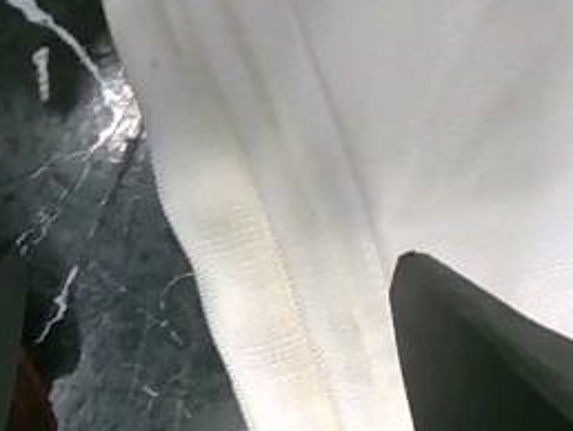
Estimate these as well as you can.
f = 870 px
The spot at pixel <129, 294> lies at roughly 20 centimeters from the camera.
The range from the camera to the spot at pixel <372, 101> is 16 centimeters.
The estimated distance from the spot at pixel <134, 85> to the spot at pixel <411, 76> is 5 centimeters.
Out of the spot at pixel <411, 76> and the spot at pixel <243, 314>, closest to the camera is the spot at pixel <411, 76>.
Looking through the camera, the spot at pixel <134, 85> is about 16 centimeters away.
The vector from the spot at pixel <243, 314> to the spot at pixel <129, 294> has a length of 3 centimeters.
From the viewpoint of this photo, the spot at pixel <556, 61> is 15 centimeters away.
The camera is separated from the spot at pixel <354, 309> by 17 centimeters.
